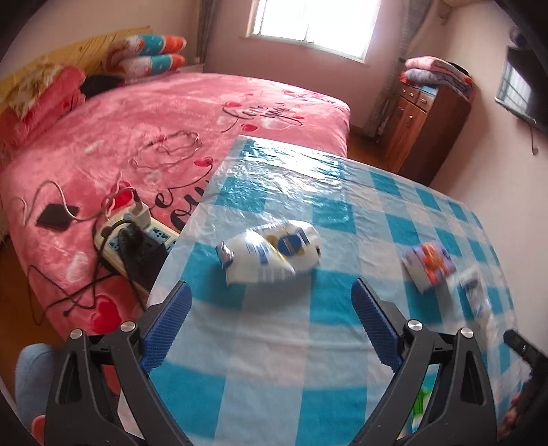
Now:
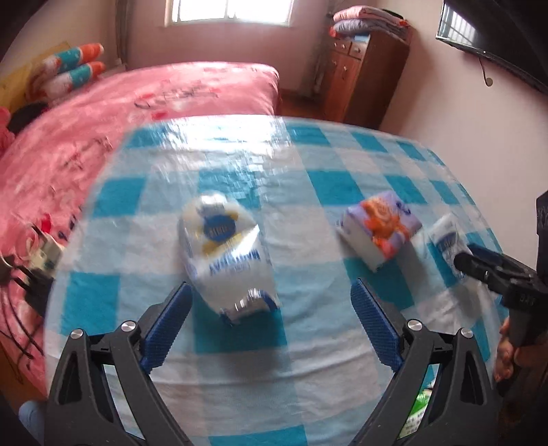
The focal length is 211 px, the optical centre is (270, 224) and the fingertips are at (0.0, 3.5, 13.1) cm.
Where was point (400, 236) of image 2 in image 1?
[442, 272]
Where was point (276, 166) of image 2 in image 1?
[365, 205]
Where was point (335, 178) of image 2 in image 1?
[403, 224]
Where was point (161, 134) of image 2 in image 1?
[274, 152]
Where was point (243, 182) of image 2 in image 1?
[343, 211]
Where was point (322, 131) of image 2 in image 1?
[396, 183]
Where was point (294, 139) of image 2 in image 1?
[375, 186]
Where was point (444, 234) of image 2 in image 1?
[469, 279]
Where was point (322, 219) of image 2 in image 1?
[392, 251]
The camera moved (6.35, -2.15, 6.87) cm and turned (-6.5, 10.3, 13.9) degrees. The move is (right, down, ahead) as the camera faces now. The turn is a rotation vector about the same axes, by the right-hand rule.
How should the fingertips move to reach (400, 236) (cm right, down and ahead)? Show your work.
Match in image 1: (442, 272)
Lens distortion: noticeable, but triangulation still works here
Without the rotation = (442, 272) rotated by (6.5, -10.3, -13.9) degrees = (388, 210)
Disparity in y = 210 − 236 = -26 px
Pixels from centre = 210 − 224 = -14 px
Depth = (focal length × move down − pixels from centre × move ahead) / disparity = (211 × (-2.15) − (-14) × 6.87) / (-26) = (-453.65 − (-96.18)) / (-26) = -357.47 / (-26) = 13.7 cm
Right of the camera ≈ 9.8 cm
Down from the camera ≈ 0.9 cm
Offset = (right, down, depth) − fingertips = (9.8, 0.9, 13.7) − (0.0, 3.5, 13.1) = (9.8, -2.6, 0.6) cm
Between the fingers? no
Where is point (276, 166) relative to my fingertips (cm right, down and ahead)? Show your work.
Match in image 1: (365, 205)
Lens distortion: too large to triangulate
Depth ≈ 22.1 cm
Right of the camera = (x − centre x) × depth / focal length = (276 − 270) × 22.1 / 211 = 0.6 cm
Down from the camera = (y − centre y) × depth / focal length = (166 − 224) × 22.1 / 211 = -6.1 cm
Offset = (right, down, depth) − fingertips = (0.6, -6.1, 22.1) − (0.0, 3.5, 13.1) = (0.6, -9.6, 9.0) cm
Between the fingers? no
